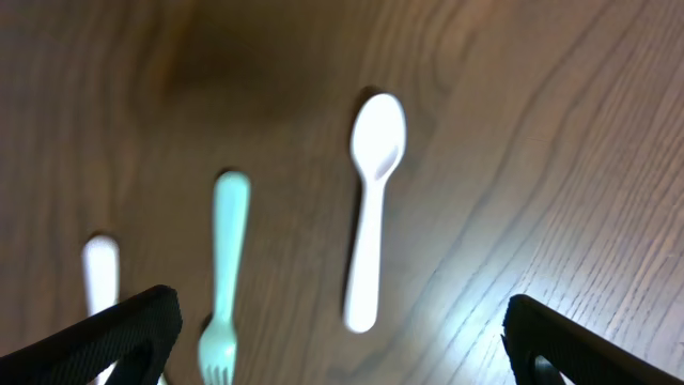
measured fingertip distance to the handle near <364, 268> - 14 centimetres.
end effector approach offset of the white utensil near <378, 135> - 15 centimetres.
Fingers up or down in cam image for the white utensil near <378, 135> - Up.
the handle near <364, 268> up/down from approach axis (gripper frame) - Down by 8 centimetres.
